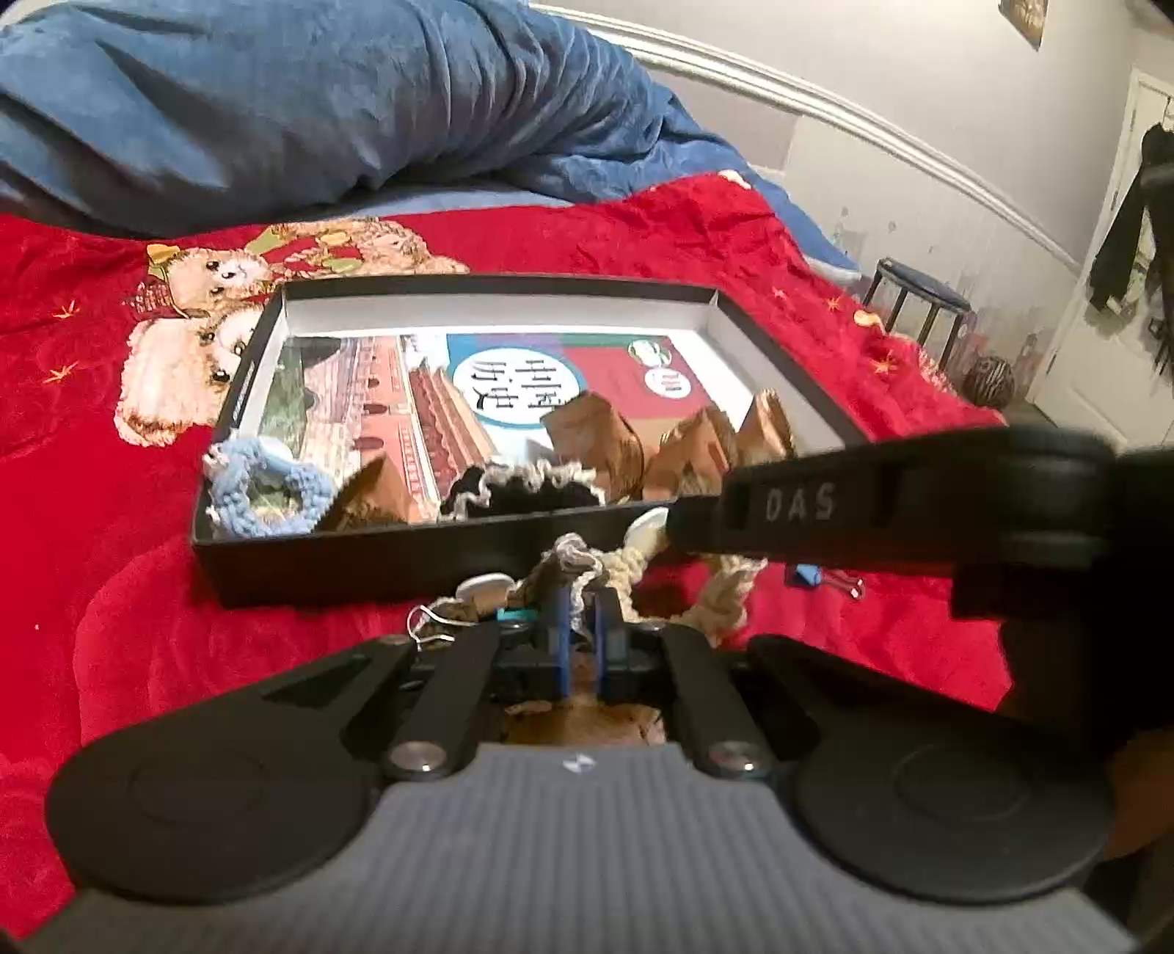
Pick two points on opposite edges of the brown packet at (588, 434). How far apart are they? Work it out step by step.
Real span ≈ 4.9 cm
Edge pixels: (561, 406), (638, 486)
Span in the image = √((638 - 561)² + (486 - 406)²) = 111 px
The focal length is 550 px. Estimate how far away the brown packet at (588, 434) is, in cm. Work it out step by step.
Distance from the camera = focal length · real span / span in the image = 550 · 4.9 / 111 = 24.3 cm
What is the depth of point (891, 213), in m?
1.352
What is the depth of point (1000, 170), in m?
1.307
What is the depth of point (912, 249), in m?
1.456
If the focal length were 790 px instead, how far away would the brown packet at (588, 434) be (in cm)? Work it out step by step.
Distance from the camera = focal length · real span / span in the image = 790 · 4.9 / 111 = 34.9 cm
